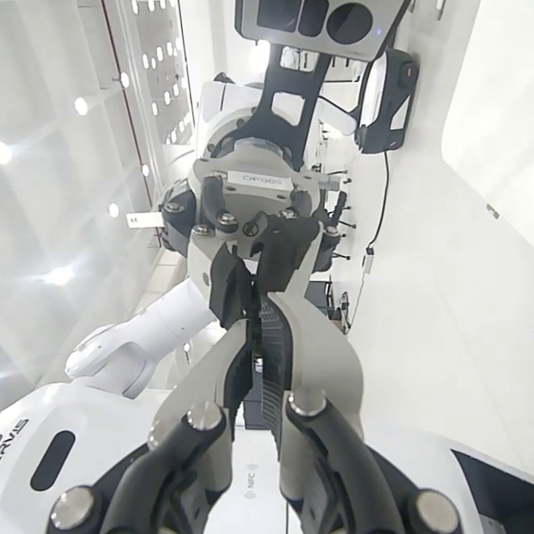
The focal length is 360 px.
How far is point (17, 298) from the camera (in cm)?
479.1
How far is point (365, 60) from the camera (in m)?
0.16
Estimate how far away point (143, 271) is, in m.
7.02
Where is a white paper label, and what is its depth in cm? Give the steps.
Position in the image: (242, 178)
Edge pixels: (227, 176), (293, 186)
Apparent size = sqrt((293 - 227)^2 + (186 - 176)^2) = 67 px
Actual size: about 3.5 cm
Distance = focal length * actual size / apparent size = 360 * 3.5 / 67 = 18.8 cm
